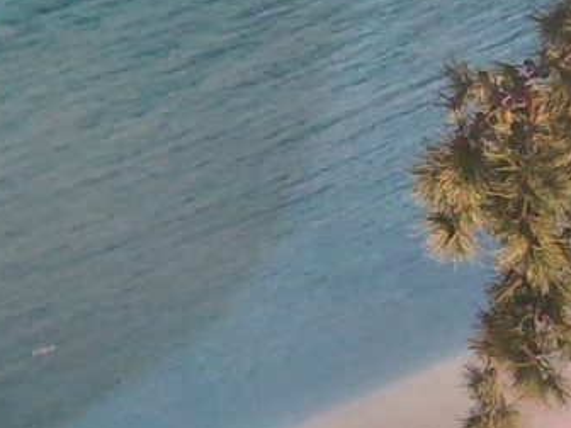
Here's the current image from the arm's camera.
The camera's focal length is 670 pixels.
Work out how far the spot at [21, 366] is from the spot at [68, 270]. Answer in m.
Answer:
roughly 0.016m
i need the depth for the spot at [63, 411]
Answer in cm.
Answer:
roughly 10.3cm
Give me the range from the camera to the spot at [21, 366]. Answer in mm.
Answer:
roughly 99mm
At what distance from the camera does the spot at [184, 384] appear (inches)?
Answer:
roughly 4.5in
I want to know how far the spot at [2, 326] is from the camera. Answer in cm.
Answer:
roughly 9.7cm
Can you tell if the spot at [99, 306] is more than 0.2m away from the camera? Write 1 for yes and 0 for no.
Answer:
0
